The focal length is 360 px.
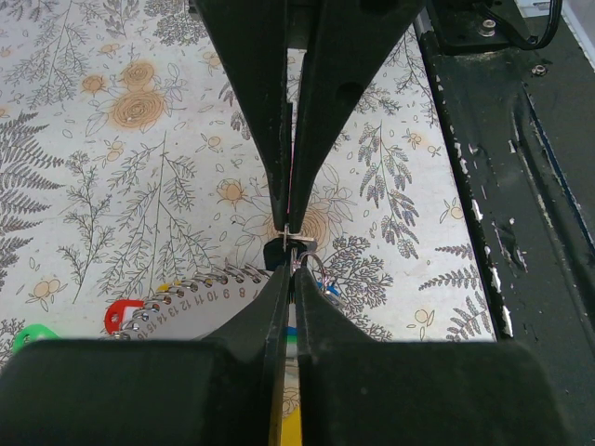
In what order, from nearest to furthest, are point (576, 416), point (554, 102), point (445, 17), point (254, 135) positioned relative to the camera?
1. point (254, 135)
2. point (576, 416)
3. point (554, 102)
4. point (445, 17)

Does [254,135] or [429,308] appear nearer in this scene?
[254,135]

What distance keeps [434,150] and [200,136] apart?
0.561ft

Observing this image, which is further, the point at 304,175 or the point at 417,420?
the point at 304,175

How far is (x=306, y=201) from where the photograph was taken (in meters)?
0.146

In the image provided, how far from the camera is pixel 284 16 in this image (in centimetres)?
8.0

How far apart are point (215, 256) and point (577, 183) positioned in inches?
9.31

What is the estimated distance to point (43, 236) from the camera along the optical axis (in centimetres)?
24.0

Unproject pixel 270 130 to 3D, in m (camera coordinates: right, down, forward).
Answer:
(-0.010, -0.031, 0.117)

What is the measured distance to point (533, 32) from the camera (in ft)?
0.968

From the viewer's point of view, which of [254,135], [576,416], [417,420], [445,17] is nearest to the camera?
[417,420]

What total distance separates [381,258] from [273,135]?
12.6cm

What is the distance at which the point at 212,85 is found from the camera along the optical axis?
0.295m

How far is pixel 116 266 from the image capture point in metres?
0.227

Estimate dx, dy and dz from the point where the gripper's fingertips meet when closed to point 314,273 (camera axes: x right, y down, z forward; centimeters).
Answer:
(1.3, 0.9, 6.8)

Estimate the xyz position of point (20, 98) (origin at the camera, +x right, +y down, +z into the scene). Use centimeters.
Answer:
(-23.6, -11.0, 30.2)

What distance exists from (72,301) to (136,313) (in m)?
0.074

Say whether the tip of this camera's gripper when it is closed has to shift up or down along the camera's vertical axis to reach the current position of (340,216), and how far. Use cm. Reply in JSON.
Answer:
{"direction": "up", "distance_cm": 2.6}

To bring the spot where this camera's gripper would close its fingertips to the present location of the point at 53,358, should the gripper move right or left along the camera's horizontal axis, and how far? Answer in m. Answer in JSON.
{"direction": "left", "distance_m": 0.019}

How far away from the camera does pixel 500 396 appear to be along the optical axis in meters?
0.031

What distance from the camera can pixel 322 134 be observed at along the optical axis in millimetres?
117

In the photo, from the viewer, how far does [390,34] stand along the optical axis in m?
0.083

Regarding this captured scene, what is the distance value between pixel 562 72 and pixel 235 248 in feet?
0.910

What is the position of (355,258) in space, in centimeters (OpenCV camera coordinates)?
(3.4, 1.9, 22.0)

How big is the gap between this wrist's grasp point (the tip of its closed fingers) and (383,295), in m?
0.082

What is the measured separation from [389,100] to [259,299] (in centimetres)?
22.3

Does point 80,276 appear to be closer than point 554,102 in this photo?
Yes
